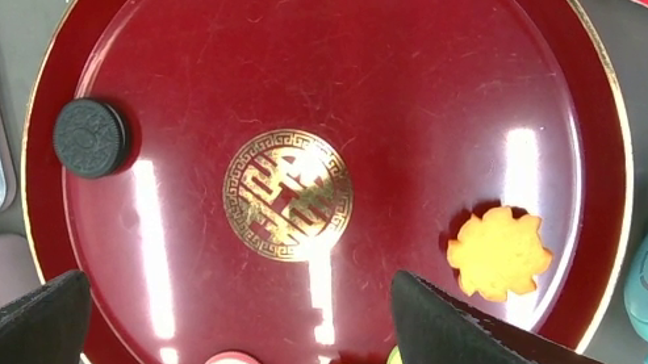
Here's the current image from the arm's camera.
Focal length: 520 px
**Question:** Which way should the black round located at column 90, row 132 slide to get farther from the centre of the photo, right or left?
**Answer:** Left.

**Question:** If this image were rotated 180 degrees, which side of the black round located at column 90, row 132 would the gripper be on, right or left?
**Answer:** Left.

